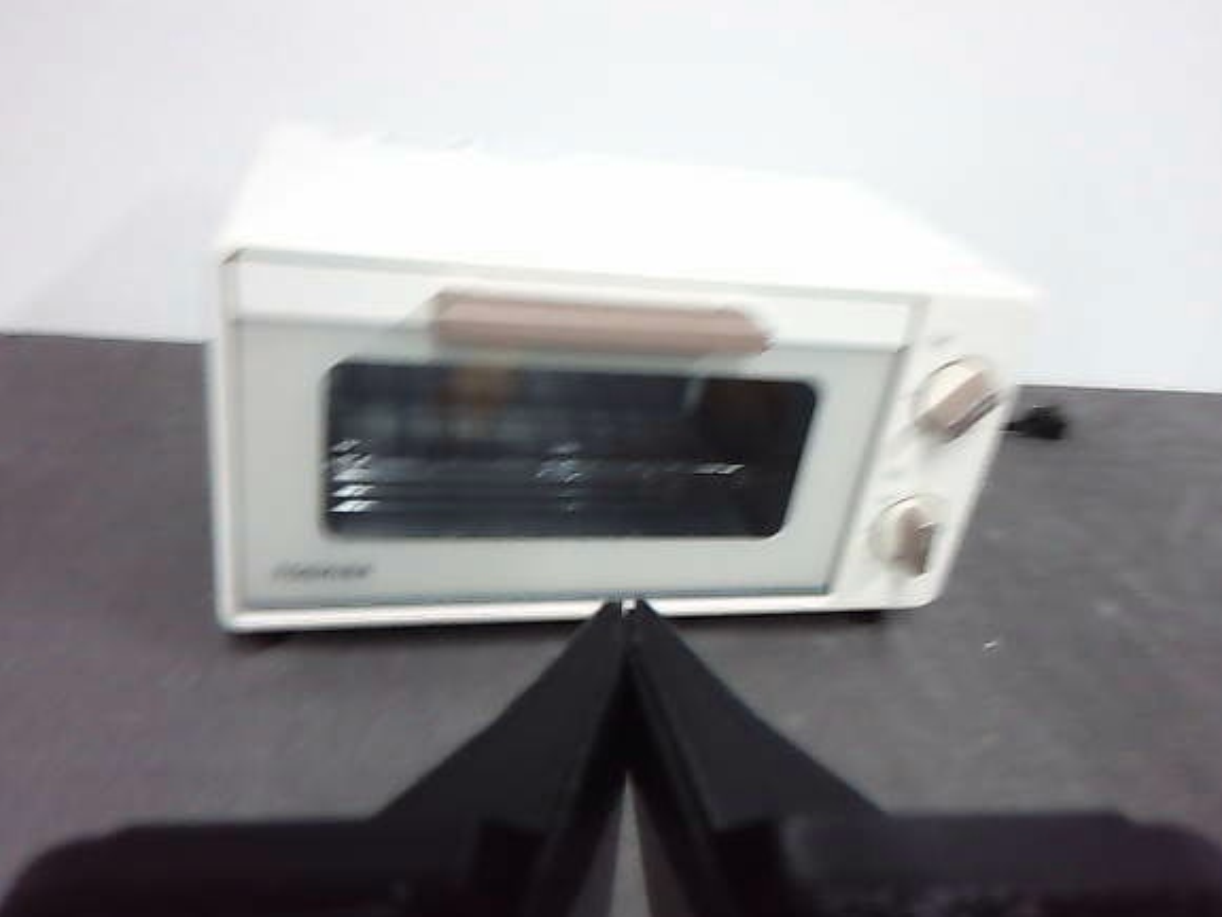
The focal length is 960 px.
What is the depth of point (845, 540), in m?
0.49
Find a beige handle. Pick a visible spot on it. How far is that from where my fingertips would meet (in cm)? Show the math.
Where the fingertips would meet: pixel (632, 670), depth ≈ 12.3 cm
Beige handle: pixel (469, 319), depth ≈ 35.6 cm
Forward = object depth − fingertip depth = 35.6 − 12.3 = 23.3 cm
Right of the fingertips ≈ -5.8 cm
Down from the fingertips ≈ -7.4 cm
Straight-line distance = √(forward² + right² + down²) = √(23.3² + (-5.8)² + (-7.4)²) = 25.1 cm
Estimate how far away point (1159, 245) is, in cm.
90.2
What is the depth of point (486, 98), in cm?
72.4
